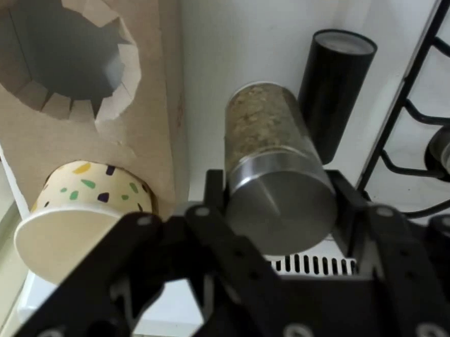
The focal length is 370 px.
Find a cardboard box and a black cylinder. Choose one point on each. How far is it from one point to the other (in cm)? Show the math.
Cardboard box: pixel (26, 144), depth ≈ 23.6 cm
Black cylinder: pixel (337, 92), depth ≈ 25.0 cm
Difference in the image plane ≈ 20.4 cm
Depth difference = 25.0 - 23.6 = 1.4 cm
Distance = sqrt(difference in the image plane^2 + depth difference^2) = sqrt(20.4^2 + 1.4^2) = 20.4 cm
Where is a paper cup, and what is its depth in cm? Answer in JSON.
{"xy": [93, 189], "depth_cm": 22.1}
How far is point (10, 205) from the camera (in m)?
0.637
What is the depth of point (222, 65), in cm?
27.6
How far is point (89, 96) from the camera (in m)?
0.293
